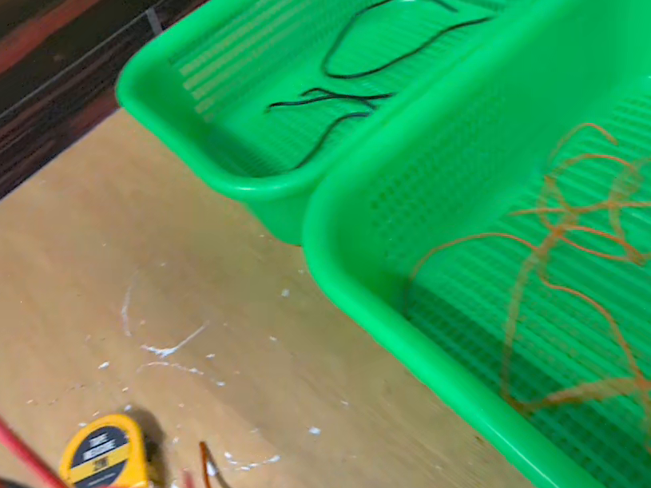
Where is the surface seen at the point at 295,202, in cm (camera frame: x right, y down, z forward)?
(-2.0, -2.5, 34.9)

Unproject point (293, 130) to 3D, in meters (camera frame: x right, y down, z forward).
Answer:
(-0.032, -0.102, 0.520)

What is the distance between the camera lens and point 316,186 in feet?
1.072

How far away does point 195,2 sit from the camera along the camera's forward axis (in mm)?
751

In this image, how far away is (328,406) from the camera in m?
0.341

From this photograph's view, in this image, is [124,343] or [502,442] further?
[124,343]

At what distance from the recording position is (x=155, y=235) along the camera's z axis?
0.481 metres

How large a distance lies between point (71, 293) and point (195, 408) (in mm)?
178

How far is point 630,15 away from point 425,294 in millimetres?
253

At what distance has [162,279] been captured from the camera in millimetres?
444

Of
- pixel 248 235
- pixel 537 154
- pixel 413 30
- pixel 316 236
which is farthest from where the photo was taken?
pixel 413 30

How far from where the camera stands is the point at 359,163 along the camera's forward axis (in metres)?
0.332

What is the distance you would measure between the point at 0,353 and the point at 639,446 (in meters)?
0.460

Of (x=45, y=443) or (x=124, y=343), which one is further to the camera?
(x=124, y=343)

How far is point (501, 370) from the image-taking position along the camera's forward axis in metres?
0.326

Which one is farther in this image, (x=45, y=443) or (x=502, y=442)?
(x=45, y=443)

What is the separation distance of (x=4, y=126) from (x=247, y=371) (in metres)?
0.470

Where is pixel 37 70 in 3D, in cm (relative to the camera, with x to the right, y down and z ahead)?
(-34.7, -19.5, 62.9)

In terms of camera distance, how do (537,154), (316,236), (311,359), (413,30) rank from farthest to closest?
(413,30), (537,154), (311,359), (316,236)

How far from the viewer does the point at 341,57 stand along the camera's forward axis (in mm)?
579

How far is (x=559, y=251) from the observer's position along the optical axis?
0.370 m

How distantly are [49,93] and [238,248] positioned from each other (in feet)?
1.250

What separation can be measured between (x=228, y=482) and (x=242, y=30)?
39.8 centimetres
